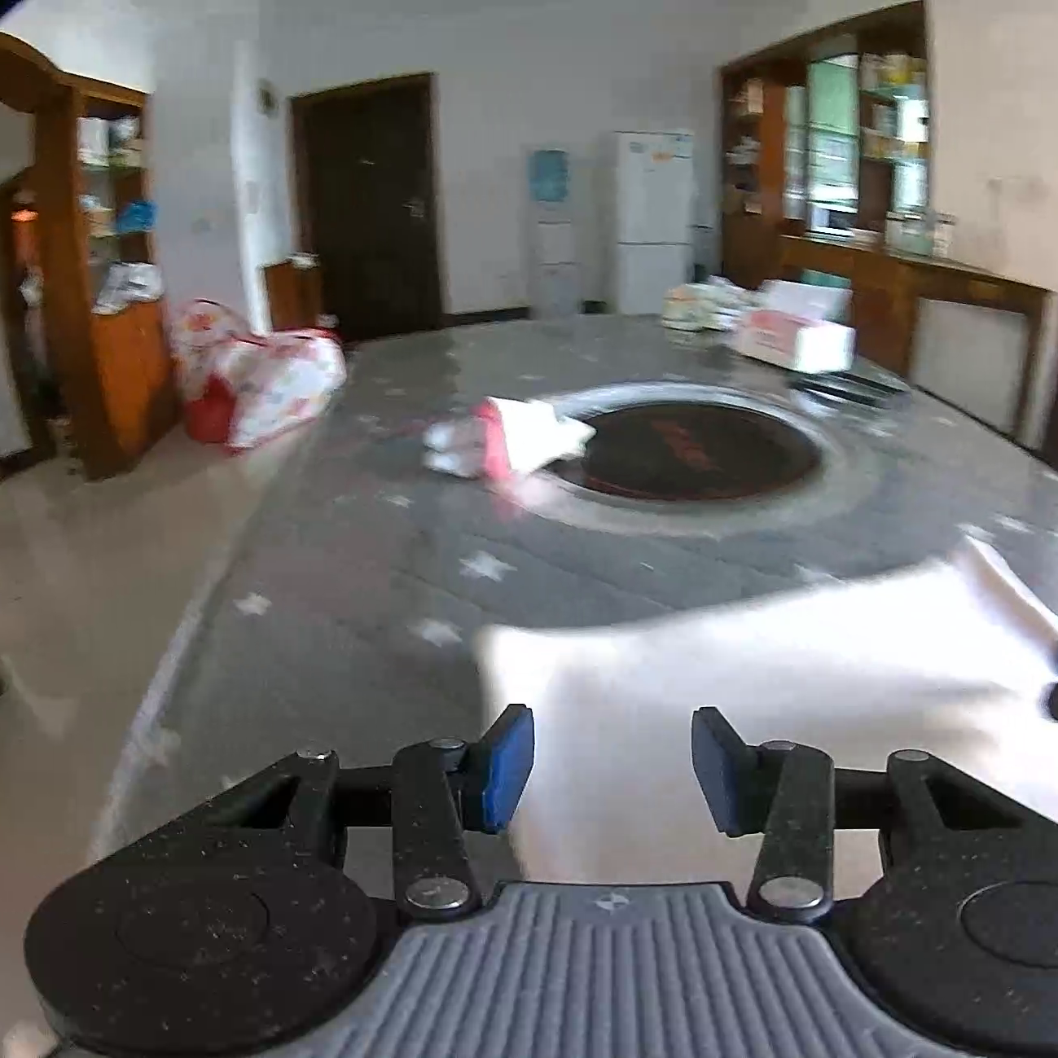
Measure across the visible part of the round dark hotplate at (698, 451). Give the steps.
Physical size: about 19.4 cm
Edges: (586, 451), (821, 451)
Size in pixels = 821 - 586 = 235 px
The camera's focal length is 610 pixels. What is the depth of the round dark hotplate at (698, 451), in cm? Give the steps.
Depth = focal length * physical size / size in pixels = 610 * 19.4 / 235 = 50.4 cm
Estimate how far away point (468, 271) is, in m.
3.896
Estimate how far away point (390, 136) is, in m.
3.233
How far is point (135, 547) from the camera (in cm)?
172.1
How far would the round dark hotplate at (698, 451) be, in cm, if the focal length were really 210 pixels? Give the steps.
Depth = focal length * physical size / size in pixels = 210 * 19.4 / 235 = 17.3 cm
